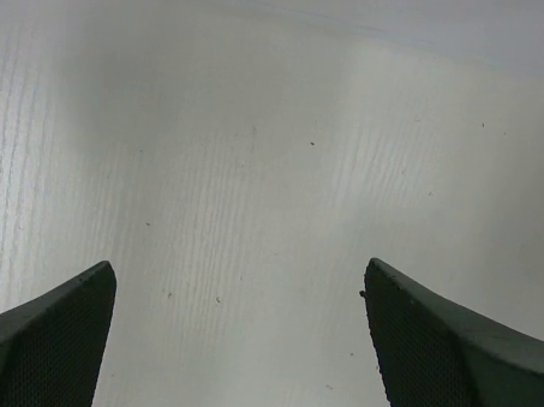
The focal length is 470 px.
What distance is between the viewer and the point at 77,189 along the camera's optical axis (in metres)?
0.240

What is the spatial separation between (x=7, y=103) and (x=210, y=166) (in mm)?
106

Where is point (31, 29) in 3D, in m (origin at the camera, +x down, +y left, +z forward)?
(-0.081, 0.112, 0.211)

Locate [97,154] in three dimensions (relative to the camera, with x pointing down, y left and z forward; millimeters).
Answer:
(-26, 90, 239)

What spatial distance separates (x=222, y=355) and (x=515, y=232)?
238mm

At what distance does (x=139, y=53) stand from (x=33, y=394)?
0.602 ft

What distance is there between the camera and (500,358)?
75 mm

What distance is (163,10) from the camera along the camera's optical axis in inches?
9.05

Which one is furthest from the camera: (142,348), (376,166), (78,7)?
(376,166)

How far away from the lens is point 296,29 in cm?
25.7

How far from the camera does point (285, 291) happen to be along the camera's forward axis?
30.7cm

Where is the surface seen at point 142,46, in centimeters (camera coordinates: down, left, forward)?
(-7.8, 6.5, 23.1)

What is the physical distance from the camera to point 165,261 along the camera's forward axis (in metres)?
0.270

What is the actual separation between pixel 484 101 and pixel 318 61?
0.407 ft

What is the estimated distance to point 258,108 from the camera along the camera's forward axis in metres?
0.263

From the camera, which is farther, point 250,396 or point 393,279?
point 250,396

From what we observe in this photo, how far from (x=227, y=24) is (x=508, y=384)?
0.218 meters

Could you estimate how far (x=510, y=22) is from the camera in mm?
305

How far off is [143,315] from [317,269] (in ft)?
0.375

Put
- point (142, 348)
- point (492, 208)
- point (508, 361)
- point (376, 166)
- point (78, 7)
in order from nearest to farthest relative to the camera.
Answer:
point (508, 361), point (78, 7), point (142, 348), point (376, 166), point (492, 208)

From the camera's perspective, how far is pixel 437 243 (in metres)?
0.341

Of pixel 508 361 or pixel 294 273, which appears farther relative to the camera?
pixel 294 273

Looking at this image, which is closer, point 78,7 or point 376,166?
point 78,7
